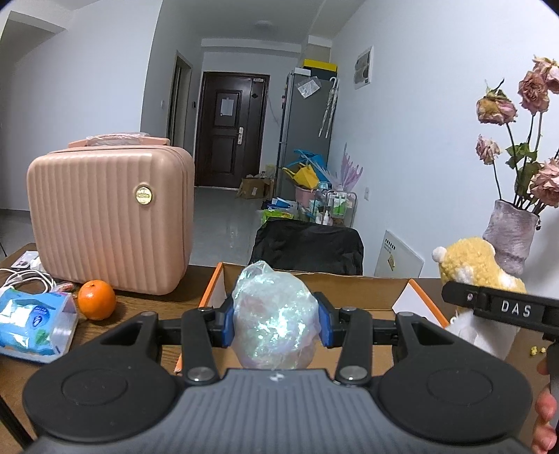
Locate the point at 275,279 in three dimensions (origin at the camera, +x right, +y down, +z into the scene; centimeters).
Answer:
(-0.1, 2.3, 13.2)

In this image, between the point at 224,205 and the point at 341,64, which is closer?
the point at 341,64

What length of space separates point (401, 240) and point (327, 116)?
1.940 m

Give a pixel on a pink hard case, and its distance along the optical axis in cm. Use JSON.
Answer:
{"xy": [108, 217], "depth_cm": 32.4}

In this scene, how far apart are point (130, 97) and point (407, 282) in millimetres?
2705

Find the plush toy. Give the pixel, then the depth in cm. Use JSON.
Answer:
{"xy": [475, 262], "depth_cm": 16.7}

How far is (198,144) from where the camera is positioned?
14.088 feet

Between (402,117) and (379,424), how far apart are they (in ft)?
5.242

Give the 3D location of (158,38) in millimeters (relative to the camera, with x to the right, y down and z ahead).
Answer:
(-1230, -2016, 1914)

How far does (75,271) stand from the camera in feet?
1.140

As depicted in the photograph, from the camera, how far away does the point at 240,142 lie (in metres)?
4.374

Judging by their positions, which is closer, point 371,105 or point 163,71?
point 371,105

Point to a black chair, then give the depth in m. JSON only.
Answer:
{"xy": [307, 246], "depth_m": 1.192}

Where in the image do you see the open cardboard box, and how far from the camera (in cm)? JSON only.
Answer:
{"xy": [349, 290], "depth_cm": 41.5}

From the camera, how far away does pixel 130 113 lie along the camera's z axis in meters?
2.062

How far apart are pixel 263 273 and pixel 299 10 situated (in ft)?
11.488

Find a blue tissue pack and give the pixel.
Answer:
(33, 321)

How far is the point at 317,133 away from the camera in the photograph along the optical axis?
2.748 m

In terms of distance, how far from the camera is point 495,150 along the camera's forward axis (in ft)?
1.289

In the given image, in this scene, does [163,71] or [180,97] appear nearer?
[163,71]

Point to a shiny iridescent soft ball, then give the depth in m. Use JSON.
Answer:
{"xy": [275, 314], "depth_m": 0.118}

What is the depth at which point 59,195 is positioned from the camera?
299 mm

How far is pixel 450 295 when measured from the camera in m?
0.170
